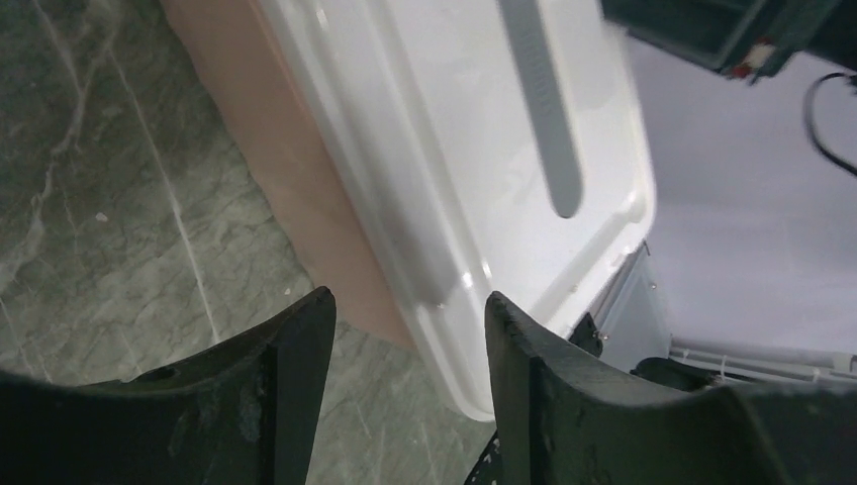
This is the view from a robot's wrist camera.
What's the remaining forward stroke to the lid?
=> 62 millimeters.
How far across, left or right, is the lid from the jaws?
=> 3 millimeters to the left.
